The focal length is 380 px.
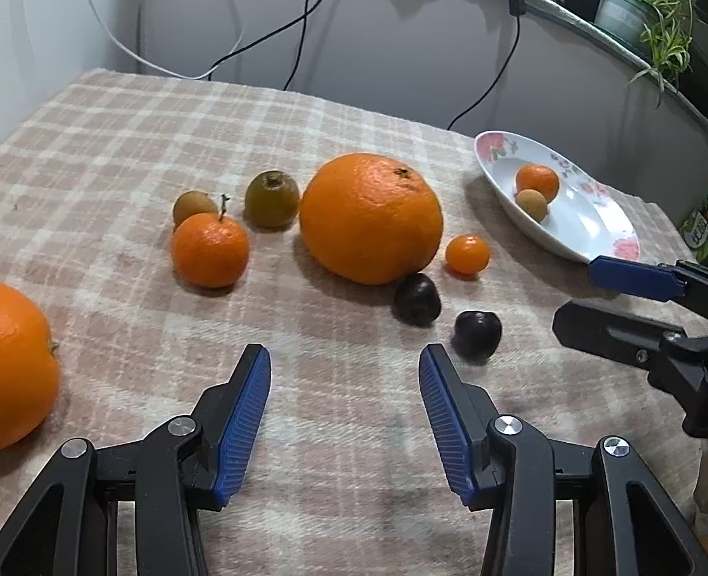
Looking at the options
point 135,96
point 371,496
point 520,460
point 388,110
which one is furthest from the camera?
point 388,110

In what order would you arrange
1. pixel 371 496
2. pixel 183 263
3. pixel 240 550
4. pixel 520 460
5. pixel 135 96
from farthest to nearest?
pixel 135 96 → pixel 183 263 → pixel 371 496 → pixel 240 550 → pixel 520 460

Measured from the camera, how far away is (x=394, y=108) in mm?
511

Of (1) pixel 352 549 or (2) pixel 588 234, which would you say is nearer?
(1) pixel 352 549

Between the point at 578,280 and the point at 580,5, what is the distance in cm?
124.4

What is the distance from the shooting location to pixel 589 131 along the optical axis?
1.729ft

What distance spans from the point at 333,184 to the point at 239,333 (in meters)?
0.081

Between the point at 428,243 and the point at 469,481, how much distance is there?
0.127 meters

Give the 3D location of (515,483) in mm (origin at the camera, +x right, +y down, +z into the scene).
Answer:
(31, 39, 62)

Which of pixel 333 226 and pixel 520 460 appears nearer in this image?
pixel 520 460

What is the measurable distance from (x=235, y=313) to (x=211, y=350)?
0.022 metres

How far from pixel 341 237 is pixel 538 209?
0.601 ft

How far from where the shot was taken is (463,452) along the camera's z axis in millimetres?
77

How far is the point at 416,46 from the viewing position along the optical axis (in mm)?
435

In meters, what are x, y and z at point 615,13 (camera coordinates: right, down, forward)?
(0.472, -0.468, 0.413)

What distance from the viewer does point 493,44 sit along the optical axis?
0.428 m

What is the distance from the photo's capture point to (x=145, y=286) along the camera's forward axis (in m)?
0.161

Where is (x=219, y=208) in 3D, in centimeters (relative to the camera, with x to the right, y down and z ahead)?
(-7.9, -4.6, 21.1)

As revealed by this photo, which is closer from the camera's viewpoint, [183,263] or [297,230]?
[183,263]

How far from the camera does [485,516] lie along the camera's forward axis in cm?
13.4

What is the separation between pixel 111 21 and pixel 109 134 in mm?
240

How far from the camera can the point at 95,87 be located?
26.3 cm

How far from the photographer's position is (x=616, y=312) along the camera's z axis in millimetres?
116
